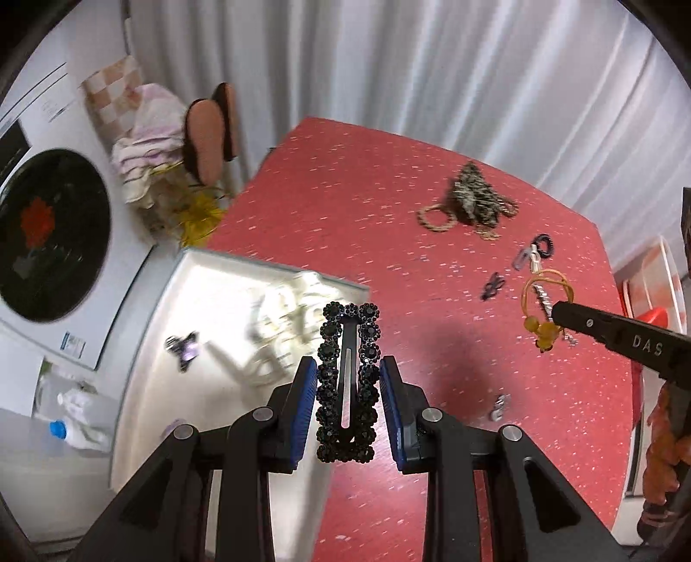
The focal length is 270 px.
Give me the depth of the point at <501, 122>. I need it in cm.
49.3 cm
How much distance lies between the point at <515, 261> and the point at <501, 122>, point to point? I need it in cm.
44.5 cm
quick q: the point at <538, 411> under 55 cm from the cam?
Yes
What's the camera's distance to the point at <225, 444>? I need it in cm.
6.7 cm
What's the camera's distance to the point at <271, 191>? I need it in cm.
35.5 cm
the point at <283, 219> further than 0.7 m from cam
No
